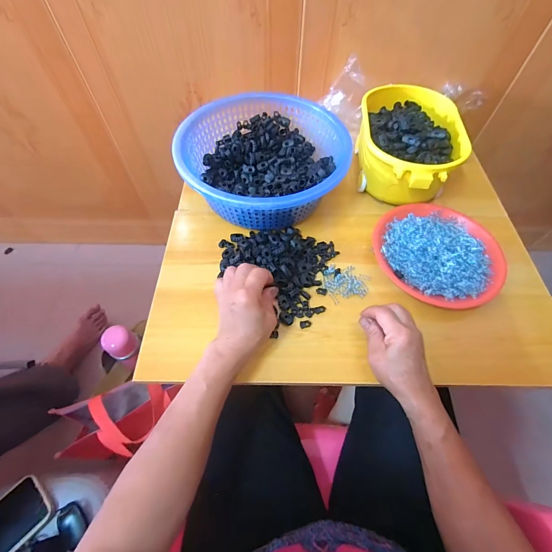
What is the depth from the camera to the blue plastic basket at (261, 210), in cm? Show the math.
Edges: (171, 153), (353, 153)
Real size across the line of sight ≈ 31.3 cm
Apparent size = 353 - 171 = 182 px
Focal length ≈ 300 px
Distance from the camera = focal length · real size / apparent size = 300 · 31.3 / 182 = 51.6 cm
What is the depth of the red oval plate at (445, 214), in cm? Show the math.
Edges: (374, 256), (505, 257)
Real size across the line of sight ≈ 21.1 cm
Apparent size = √((505 - 374)² + (257 - 256)²) = 131 px
Distance from the camera = focal length · real size / apparent size = 300 · 21.1 / 131 = 48.3 cm
